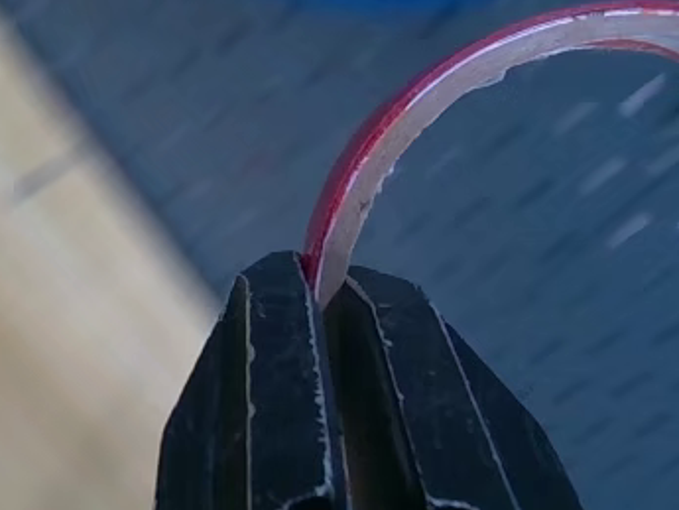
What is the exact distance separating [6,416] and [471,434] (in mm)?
249

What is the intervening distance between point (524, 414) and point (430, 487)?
0.014 meters

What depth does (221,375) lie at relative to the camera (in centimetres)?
7.1

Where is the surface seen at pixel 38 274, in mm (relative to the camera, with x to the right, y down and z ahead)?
(-117, 8, 293)

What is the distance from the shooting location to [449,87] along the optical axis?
88 mm

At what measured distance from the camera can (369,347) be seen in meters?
0.078

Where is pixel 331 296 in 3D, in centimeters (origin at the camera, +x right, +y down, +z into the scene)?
(-0.1, 0.5, 8.9)

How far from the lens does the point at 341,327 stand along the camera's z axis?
0.087 metres

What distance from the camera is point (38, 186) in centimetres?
29.2

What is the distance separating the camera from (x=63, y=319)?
300mm

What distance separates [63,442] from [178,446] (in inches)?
9.88

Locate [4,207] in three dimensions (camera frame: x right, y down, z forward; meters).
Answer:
(-0.128, -0.018, 0.284)

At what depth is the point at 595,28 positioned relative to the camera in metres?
0.087

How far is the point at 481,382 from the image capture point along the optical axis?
0.243 feet

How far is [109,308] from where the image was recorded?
12.31 inches
